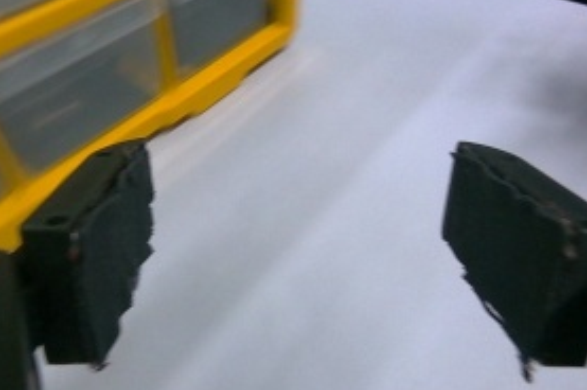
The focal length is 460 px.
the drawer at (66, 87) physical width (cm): 10.7
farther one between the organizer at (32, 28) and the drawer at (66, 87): drawer
